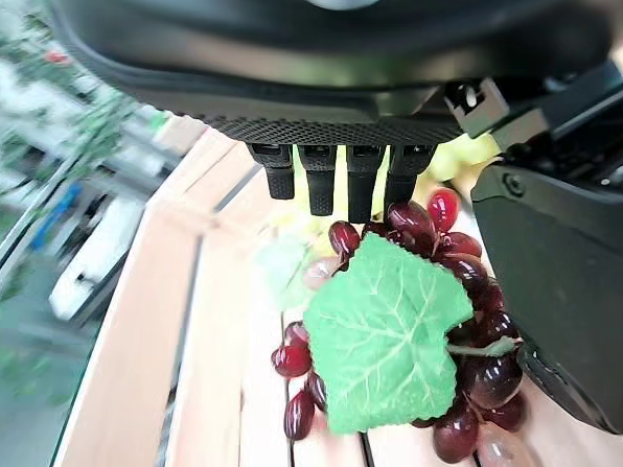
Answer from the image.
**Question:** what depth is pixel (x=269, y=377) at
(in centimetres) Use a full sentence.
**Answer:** Along the camera's viewing axis, pixel (x=269, y=377) is 26.6 centimetres out.

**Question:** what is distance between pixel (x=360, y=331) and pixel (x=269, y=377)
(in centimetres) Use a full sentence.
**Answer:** From pixel (x=360, y=331) to pixel (x=269, y=377) it is 18.8 centimetres.

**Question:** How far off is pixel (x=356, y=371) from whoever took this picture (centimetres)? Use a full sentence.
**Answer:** Seen from the camera, pixel (x=356, y=371) lies at a depth of 10.7 centimetres.

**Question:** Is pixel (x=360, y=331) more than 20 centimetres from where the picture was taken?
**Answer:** no

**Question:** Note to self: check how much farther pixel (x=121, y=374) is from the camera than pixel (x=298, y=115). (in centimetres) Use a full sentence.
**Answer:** With pixel (x=298, y=115) set to zero depth, pixel (x=121, y=374) sits at 18.2 centimetres.

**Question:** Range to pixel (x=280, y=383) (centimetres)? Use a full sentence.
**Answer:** In this image, the depth of pixel (x=280, y=383) is roughly 25.3 centimetres.

